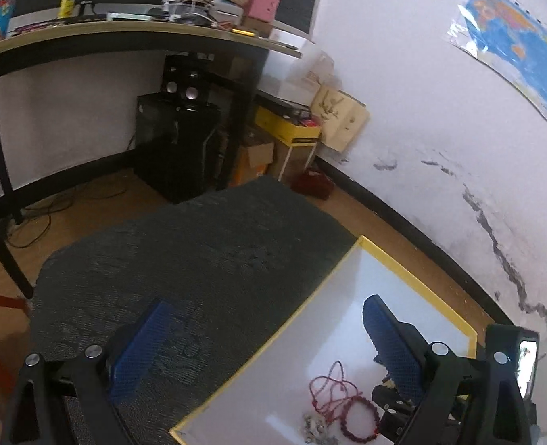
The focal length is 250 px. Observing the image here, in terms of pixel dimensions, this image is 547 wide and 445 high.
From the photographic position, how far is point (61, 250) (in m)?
0.255

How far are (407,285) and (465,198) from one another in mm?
1324

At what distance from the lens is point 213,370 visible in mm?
228

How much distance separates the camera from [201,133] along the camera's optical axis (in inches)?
35.56

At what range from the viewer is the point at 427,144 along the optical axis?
120.6 centimetres

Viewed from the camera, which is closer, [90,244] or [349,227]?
[90,244]

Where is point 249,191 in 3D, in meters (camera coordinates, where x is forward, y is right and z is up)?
(0.499, -0.049, 0.064)

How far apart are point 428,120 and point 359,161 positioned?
0.545m

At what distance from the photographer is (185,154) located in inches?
36.20

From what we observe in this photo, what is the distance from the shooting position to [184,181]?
101.0cm

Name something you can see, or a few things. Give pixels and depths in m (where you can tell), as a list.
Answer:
- desk (102, 36)
- necklace (330, 388)
- box (392, 278): 0.302 m

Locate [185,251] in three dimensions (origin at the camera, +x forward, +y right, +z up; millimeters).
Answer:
(337, -126, -41)

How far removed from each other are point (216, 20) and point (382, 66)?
1.016 m

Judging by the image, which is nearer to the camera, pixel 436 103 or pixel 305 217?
pixel 305 217

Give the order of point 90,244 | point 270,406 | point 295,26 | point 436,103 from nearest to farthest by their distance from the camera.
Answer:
point 270,406
point 90,244
point 436,103
point 295,26

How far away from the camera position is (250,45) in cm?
59.9

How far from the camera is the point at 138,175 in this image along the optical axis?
43.53 inches

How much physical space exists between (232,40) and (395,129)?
115.0 cm
